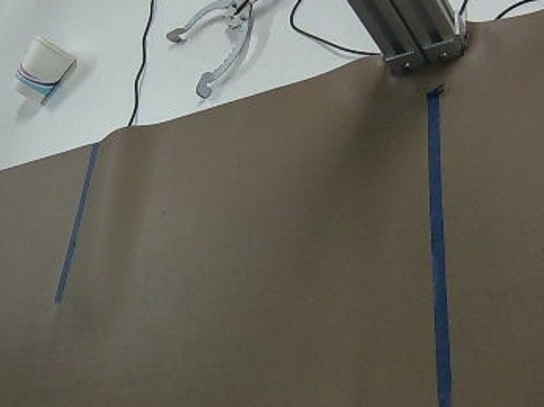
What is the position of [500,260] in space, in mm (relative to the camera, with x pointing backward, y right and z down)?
(-506, 159, 40)

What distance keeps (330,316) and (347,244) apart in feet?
0.20

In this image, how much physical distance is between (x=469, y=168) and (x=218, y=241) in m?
0.23

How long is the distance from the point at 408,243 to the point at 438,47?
0.17 meters

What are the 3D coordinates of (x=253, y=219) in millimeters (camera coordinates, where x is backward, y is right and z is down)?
(-645, -17, 15)

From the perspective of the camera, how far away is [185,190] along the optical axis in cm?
70.8

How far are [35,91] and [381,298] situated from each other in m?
0.76

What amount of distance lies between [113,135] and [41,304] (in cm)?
20.0

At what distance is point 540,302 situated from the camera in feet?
1.57

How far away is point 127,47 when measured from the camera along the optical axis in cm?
107.7

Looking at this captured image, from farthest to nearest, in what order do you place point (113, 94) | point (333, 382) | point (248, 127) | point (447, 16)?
point (113, 94) → point (248, 127) → point (447, 16) → point (333, 382)

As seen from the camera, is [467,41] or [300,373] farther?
[467,41]

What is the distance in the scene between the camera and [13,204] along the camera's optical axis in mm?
855

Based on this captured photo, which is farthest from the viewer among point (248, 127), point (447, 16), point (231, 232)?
point (248, 127)

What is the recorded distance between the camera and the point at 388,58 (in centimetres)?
61.1

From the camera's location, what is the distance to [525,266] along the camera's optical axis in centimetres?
49.6

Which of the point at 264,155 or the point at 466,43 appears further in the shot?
the point at 264,155

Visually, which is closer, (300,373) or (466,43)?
(300,373)

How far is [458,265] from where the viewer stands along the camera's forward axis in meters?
0.52

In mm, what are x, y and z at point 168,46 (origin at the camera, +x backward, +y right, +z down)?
(-1025, -147, -224)

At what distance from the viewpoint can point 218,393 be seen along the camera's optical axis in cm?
58.1

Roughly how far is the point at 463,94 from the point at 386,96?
0.07 m

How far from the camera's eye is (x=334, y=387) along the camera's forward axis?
53.1 centimetres
